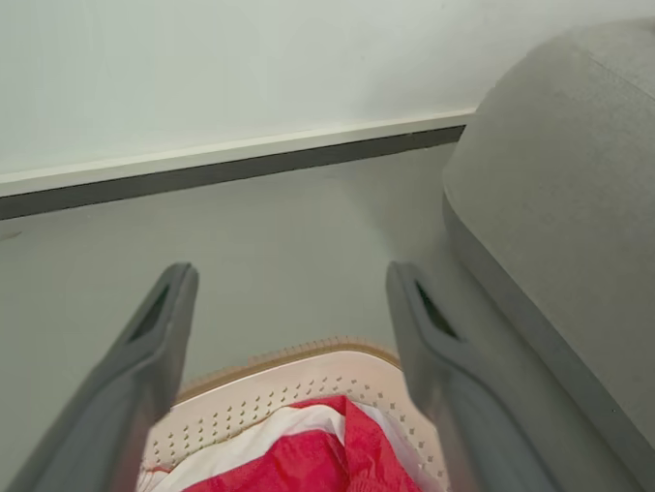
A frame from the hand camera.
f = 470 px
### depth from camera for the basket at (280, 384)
0.396 m.

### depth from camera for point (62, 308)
0.518 m.

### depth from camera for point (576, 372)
0.518 m.

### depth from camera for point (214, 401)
0.365 m.

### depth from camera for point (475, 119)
0.570 m.

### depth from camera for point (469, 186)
0.580 m.

